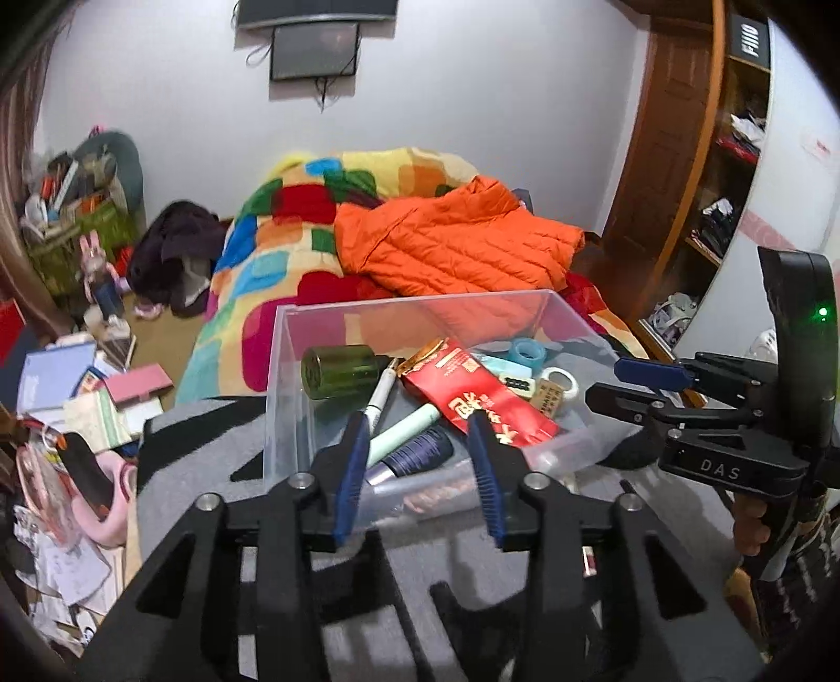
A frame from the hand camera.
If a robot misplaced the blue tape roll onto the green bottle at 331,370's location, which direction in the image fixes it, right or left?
right
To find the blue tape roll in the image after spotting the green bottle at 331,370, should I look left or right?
right
